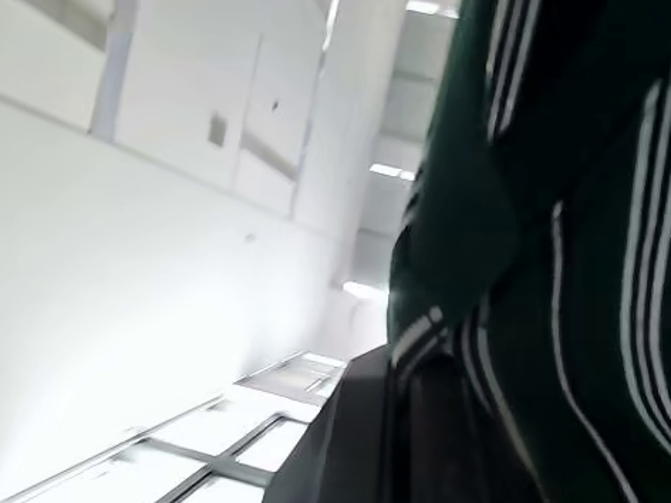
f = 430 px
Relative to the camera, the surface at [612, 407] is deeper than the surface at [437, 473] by 2.9 centimeters.
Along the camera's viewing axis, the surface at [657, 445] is 8.1 centimeters out.
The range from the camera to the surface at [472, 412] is 6.6 centimeters.
